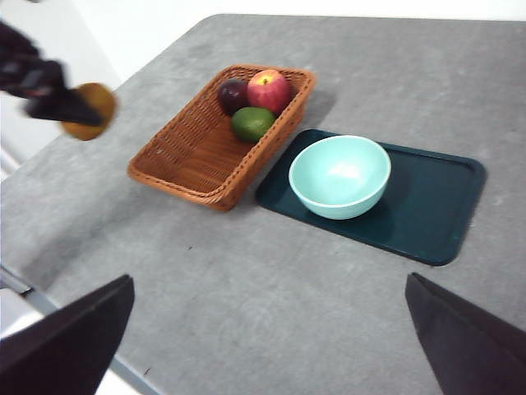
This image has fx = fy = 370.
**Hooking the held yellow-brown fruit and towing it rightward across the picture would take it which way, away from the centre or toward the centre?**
toward the centre

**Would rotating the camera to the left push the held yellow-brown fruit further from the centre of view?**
no

